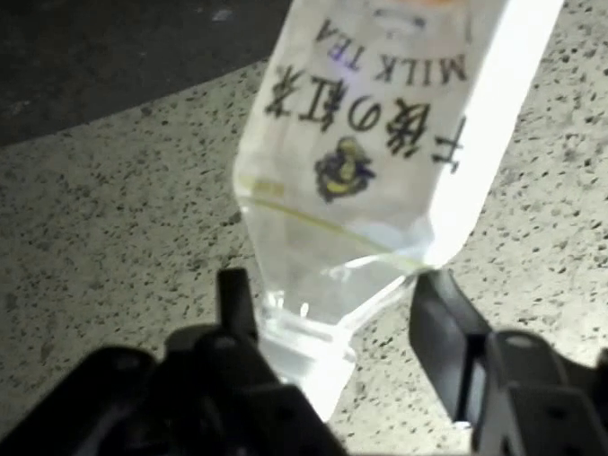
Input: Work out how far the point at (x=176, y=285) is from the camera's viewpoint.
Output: That's 35.9 centimetres.
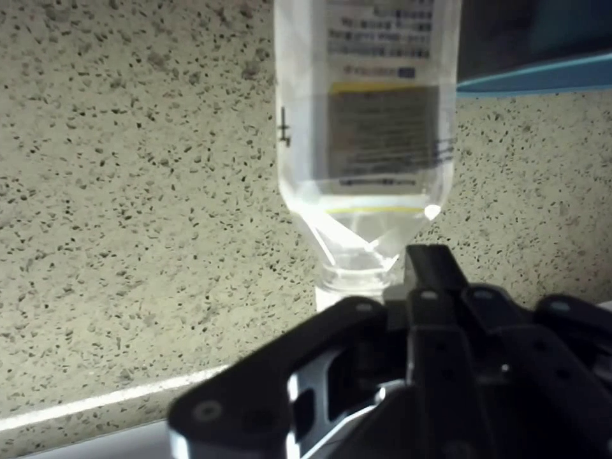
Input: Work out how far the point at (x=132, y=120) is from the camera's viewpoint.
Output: That's 26.6 centimetres.
